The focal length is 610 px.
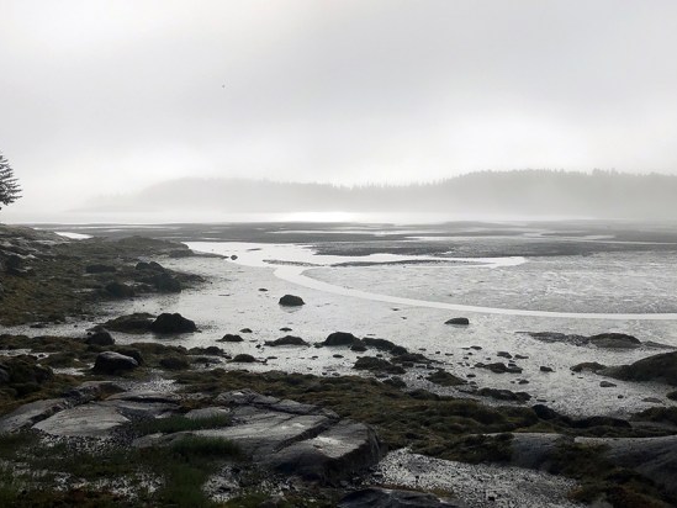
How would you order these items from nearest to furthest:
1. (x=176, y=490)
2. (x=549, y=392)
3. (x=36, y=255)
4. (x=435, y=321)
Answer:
1. (x=176, y=490)
2. (x=549, y=392)
3. (x=435, y=321)
4. (x=36, y=255)

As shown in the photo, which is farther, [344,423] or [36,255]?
[36,255]

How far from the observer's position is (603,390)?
24.4 meters

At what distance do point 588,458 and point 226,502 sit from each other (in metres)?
9.26

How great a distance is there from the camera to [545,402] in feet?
75.3

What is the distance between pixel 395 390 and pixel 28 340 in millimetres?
19529

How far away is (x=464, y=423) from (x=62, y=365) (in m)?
17.6

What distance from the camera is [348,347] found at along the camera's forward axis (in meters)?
32.9

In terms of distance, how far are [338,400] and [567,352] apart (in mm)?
14985

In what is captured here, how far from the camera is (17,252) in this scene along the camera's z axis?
62.5 metres

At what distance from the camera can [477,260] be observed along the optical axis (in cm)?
7667

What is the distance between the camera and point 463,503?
13187 millimetres

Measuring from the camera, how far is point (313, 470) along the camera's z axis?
14.8m

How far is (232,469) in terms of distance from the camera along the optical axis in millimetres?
14992

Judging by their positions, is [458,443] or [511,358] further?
[511,358]

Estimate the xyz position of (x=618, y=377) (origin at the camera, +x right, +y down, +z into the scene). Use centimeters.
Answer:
(1239, 549, 2625)

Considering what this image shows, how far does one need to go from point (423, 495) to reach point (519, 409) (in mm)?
9322

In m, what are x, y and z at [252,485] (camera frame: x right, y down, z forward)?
(-1.99, 5.36, 14.19)

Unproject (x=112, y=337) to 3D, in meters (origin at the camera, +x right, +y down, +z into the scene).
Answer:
(-12.71, 4.70, 34.99)

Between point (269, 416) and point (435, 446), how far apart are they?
17.0ft

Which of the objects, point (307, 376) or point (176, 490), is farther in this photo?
point (307, 376)

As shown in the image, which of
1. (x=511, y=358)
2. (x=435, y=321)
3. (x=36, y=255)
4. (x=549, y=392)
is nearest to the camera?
(x=549, y=392)

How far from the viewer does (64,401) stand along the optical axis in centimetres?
2019
